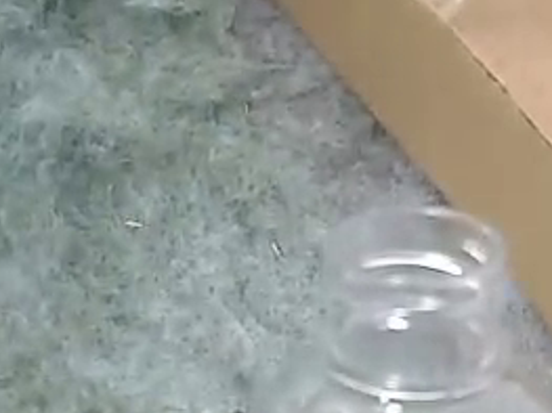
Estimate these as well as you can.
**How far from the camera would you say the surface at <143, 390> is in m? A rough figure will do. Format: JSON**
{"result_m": 0.21}

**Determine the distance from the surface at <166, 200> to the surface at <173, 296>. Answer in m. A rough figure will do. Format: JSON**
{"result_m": 0.02}

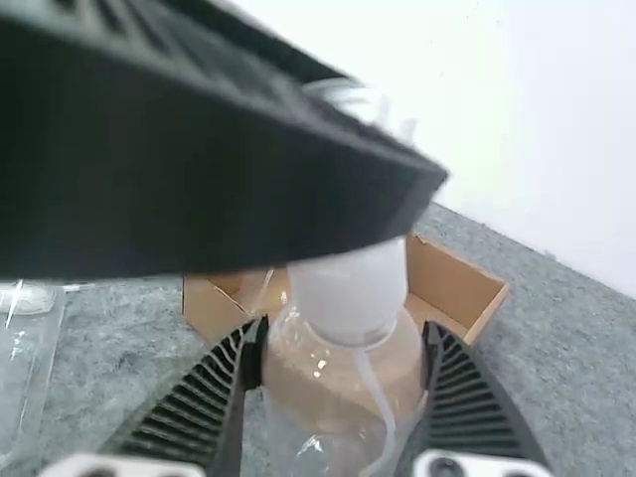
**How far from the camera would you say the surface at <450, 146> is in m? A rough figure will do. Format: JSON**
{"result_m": 0.46}

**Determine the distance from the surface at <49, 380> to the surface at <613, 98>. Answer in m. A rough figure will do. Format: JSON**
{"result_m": 0.45}

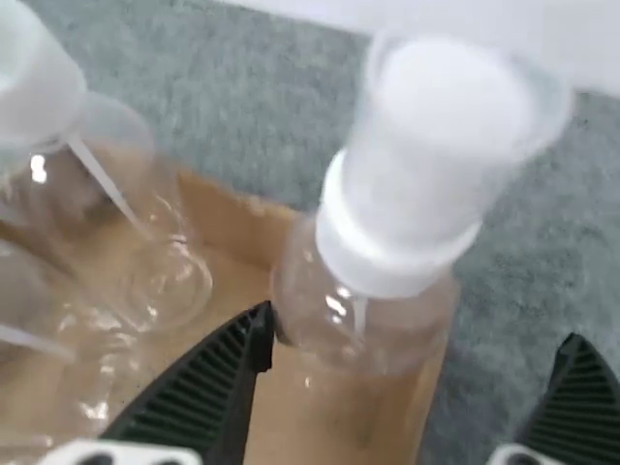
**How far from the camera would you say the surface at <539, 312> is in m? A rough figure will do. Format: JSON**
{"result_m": 0.19}

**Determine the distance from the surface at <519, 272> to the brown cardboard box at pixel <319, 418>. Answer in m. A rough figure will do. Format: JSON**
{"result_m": 0.11}

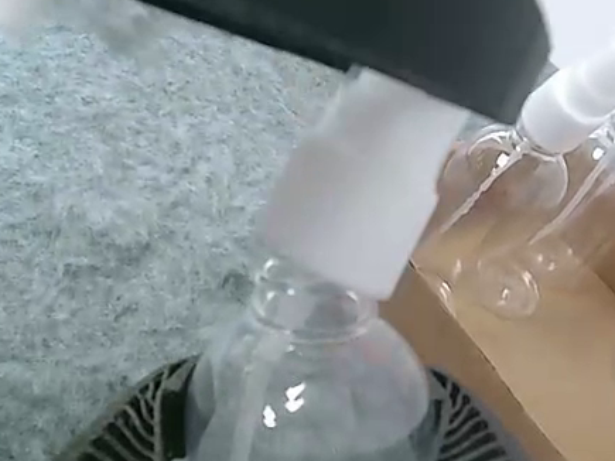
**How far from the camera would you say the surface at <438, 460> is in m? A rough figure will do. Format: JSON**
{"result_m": 0.10}

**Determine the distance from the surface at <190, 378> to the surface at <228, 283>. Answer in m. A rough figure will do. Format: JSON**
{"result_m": 0.15}

